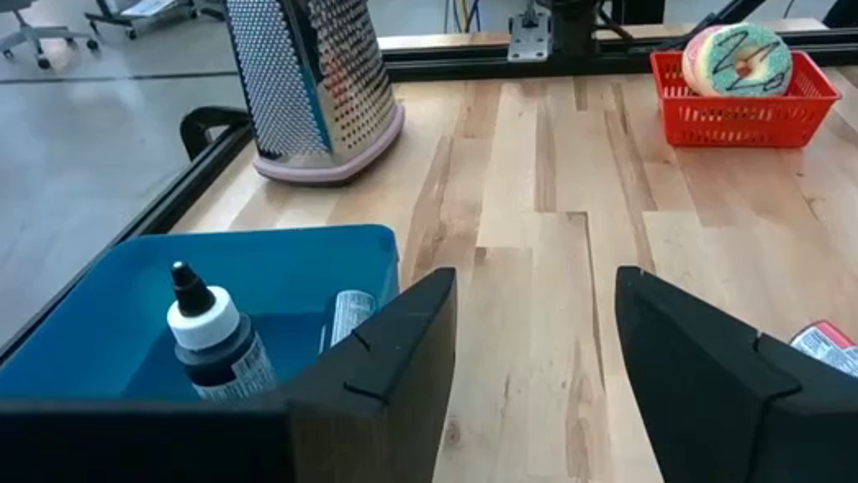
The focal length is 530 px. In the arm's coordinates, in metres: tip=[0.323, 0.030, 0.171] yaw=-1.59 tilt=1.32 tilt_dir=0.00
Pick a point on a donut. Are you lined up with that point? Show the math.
Donut: at (737, 61)
Going straight down, the gripper lands: below the picture
Gap right in the picture ~ 0.203 m
Gap up in the picture ~ 0.380 m
Picture right, in the arm's axes = (cos(yaw), sin(yaw)) = (cos(-1.59), sin(-1.59)) = (-0.019, -1.000)
Picture up, in the arm's axes = (-sin(yaw), cos(yaw)) = (1.000, -0.019)
Move = gap right * picture right + gap up * picture up = 0.203 * (-0.019, -1.000) + 0.380 * (1.000, -0.019) = (0.376, -0.210) m
New position = tip + move = (0.323, 0.030) + (0.376, -0.210) = (0.699, -0.180) m
Distance to move = sqrt(0.376**2 + (-0.210)**2) = 0.431 m
Lined up (within 0.02 m)? 0.431 >= 0.02, so no
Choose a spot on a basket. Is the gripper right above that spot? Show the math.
Basket: at (745, 115)
Going straight down, the gripper lands: below the picture
Gap right in the picture ~ 0.204 m
Gap up in the picture ~ 0.349 m
Picture right, in the arm's axes = (cos(yaw), sin(yaw)) = (cos(-1.59), sin(-1.59)) = (-0.019, -1.000)
Picture up, in the arm's axes = (-sin(yaw), cos(yaw)) = (1.000, -0.019)
Move = gap right * picture right + gap up * picture up = 0.204 * (-0.019, -1.000) + 0.349 * (1.000, -0.019) = (0.345, -0.211) m
New position = tip + move = (0.323, 0.030) + (0.345, -0.211) = (0.668, -0.181) m
Distance to move = sqrt(0.345**2 + (-0.211)**2) = 0.404 m
Lined up (within 0.02 m)? 0.404 >= 0.02, so no
